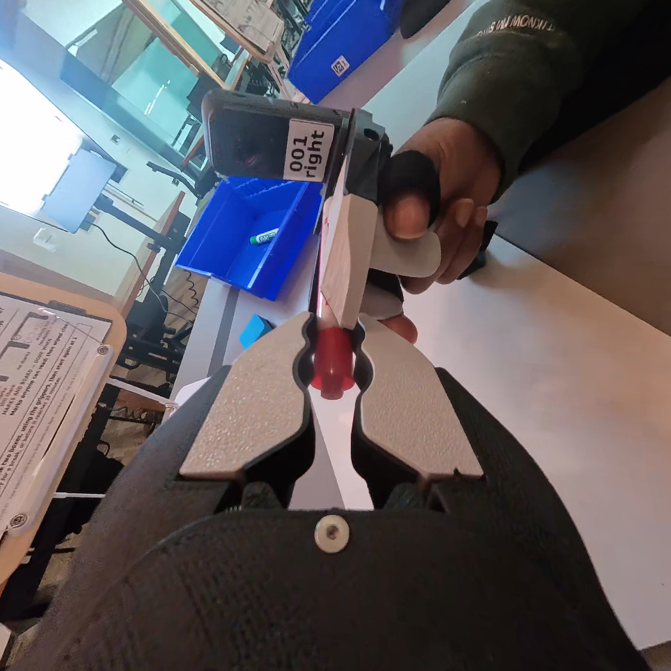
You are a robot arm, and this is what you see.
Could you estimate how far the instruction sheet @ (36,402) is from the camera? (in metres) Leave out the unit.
0.335
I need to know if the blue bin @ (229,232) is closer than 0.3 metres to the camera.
No.
